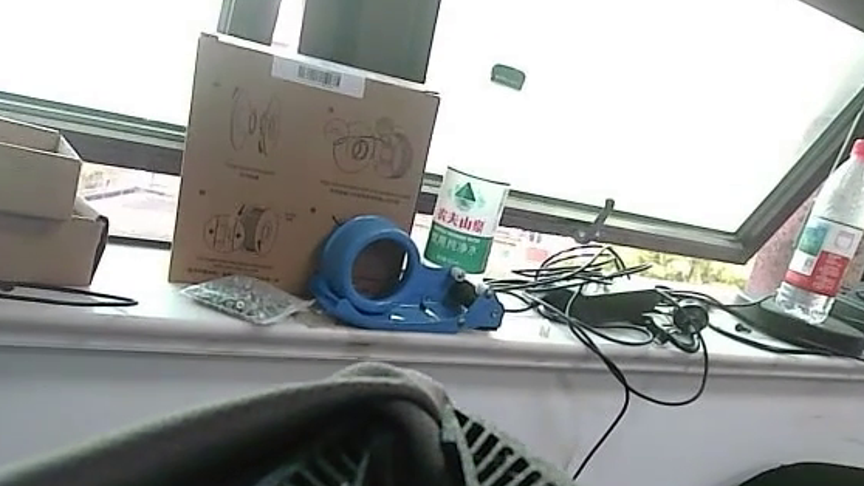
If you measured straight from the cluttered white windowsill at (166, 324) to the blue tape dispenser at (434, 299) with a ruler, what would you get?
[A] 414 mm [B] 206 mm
[B]
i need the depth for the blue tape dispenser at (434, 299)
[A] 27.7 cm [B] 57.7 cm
[B]
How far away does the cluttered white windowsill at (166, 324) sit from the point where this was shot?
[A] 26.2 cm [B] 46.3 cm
[B]
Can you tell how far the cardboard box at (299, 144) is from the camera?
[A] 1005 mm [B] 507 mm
[B]
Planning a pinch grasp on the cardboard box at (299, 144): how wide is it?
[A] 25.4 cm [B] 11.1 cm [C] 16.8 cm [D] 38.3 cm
[C]
